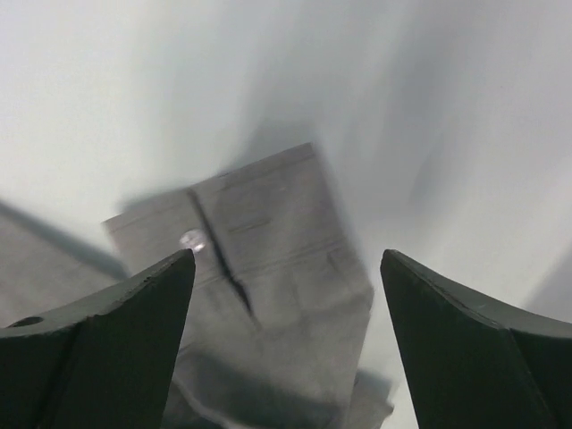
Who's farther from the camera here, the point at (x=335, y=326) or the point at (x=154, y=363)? the point at (x=335, y=326)
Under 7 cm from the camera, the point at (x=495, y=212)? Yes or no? no
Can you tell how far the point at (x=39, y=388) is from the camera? around 6.1 cm
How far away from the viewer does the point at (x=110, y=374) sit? around 8.3 cm
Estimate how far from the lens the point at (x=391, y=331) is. around 18.8 cm
